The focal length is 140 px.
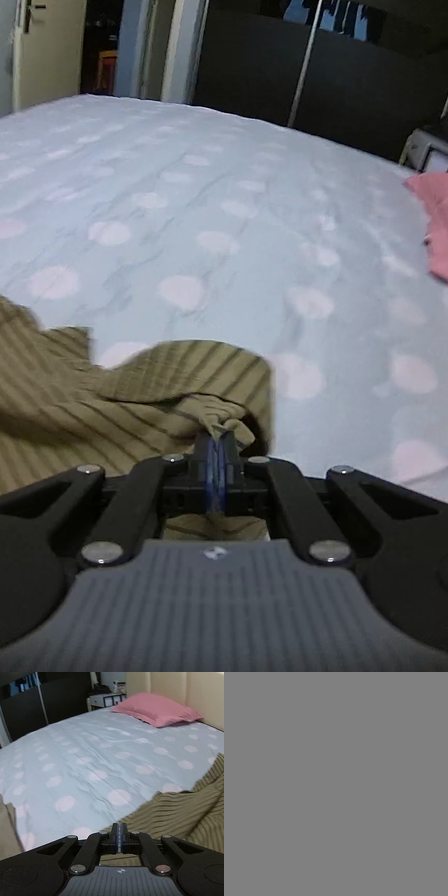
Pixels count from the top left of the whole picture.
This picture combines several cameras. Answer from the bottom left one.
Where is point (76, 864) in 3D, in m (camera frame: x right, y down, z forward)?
(-0.018, 0.038, 0.061)

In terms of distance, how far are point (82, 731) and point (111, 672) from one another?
4.781ft

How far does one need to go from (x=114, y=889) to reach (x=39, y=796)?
1.675 ft

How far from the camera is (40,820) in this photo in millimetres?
399

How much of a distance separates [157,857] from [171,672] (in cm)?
139.2

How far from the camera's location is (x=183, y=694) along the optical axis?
3.109 ft

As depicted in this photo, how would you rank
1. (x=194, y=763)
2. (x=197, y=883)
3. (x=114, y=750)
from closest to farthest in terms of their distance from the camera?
(x=197, y=883)
(x=194, y=763)
(x=114, y=750)

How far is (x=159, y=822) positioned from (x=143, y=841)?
239mm

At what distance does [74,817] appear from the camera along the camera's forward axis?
1.303ft

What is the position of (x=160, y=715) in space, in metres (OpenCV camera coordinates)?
(0.321, -0.473, 0.883)

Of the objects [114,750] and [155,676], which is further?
[155,676]

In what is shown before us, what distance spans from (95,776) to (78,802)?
131 mm

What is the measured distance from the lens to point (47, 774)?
58.6 centimetres

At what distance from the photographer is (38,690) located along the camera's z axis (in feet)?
5.068

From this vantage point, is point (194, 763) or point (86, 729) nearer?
point (194, 763)

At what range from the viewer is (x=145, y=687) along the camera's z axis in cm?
124.1

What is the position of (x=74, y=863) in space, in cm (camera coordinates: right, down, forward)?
(-1.9, 3.8, 6.2)

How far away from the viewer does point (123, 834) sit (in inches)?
4.32

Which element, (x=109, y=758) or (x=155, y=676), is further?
(x=155, y=676)

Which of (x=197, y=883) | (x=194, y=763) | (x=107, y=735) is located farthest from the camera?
(x=107, y=735)

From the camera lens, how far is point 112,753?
0.645 m

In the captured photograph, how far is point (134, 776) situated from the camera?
508 millimetres

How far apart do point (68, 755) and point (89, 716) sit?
2.315 ft
